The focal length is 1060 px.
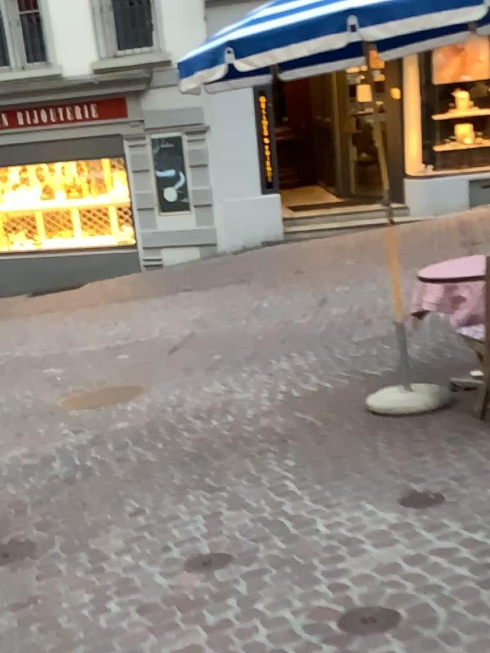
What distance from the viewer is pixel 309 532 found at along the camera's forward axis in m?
4.26

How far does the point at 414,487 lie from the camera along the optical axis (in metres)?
4.58

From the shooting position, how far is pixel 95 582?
407 cm

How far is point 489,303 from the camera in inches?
198
